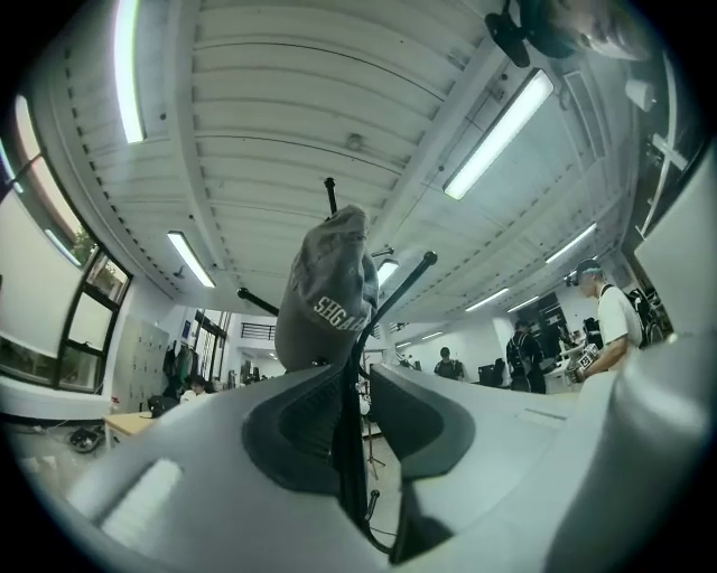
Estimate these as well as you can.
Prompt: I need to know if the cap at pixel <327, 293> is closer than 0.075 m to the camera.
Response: Nope.

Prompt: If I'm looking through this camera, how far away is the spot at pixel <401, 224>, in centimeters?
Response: 185.8 cm.

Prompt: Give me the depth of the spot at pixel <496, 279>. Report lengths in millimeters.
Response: 3209 mm.

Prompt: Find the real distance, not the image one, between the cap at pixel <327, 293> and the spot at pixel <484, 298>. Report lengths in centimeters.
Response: 428.4 cm.

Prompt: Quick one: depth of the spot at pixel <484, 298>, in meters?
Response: 3.289 m.

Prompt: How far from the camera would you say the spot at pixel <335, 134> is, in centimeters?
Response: 100.4 cm.

